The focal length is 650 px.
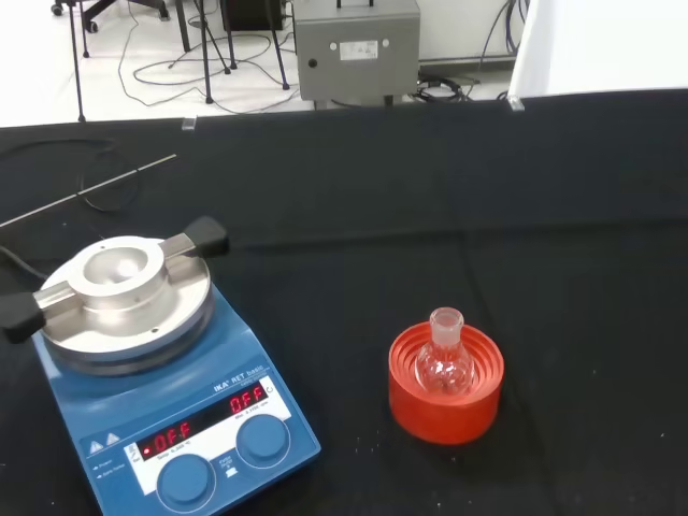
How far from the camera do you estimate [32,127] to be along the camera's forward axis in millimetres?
988

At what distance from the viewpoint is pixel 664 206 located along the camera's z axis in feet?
2.60

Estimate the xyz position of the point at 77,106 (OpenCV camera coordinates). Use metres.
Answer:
(-1.036, -0.587, 2.553)

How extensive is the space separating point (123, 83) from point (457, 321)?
2.57 m

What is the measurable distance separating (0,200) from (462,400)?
64.4cm

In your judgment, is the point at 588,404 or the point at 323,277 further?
the point at 323,277

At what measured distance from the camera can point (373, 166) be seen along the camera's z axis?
883 millimetres

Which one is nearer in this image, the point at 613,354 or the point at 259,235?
the point at 613,354

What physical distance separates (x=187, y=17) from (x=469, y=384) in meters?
2.96

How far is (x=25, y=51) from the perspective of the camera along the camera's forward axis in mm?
2959

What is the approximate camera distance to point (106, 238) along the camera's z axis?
0.77 meters

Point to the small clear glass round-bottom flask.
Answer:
(445, 360)

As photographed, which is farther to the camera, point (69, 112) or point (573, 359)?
point (69, 112)

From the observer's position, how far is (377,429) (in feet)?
1.81

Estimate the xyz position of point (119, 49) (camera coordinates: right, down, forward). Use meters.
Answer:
(-1.035, -0.956, 3.022)

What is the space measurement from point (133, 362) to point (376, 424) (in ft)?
0.67

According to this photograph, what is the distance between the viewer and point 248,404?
51.9 centimetres

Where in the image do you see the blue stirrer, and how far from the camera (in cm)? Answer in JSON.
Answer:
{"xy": [119, 284], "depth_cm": 52.3}

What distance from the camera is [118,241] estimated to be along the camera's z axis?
570mm
